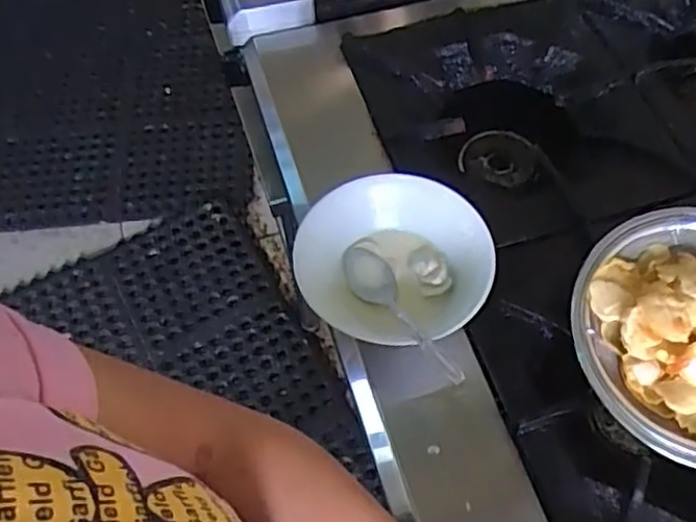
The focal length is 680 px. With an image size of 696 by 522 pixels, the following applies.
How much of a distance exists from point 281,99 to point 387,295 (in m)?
0.632

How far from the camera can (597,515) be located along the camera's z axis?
47.8 centimetres

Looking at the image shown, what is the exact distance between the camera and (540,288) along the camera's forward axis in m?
0.570

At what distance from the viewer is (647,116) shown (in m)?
0.799

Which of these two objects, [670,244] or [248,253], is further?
[248,253]

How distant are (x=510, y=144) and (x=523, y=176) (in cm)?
4.6

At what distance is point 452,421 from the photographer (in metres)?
0.589

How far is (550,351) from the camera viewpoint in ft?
1.780

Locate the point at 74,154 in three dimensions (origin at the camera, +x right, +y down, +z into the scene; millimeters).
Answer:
(-732, -286, 1887)

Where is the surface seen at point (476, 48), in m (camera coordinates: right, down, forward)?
(0.145, -0.238, 0.755)

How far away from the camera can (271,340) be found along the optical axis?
1.474 meters

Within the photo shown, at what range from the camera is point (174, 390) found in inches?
13.35

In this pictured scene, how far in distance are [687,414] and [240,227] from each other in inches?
50.84

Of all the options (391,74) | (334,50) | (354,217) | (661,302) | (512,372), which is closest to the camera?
(661,302)

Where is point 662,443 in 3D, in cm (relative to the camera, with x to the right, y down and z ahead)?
(20.8, 12.1, 43.6)

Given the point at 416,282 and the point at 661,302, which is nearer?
the point at 661,302

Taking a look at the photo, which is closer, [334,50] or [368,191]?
[368,191]

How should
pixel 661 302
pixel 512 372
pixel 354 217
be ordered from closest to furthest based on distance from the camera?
pixel 661 302 → pixel 512 372 → pixel 354 217

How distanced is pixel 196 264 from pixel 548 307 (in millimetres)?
1157

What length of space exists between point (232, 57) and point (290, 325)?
0.696 m

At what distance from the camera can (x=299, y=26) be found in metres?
0.799

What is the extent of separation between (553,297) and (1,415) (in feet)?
1.475

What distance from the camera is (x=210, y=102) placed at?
1905 millimetres
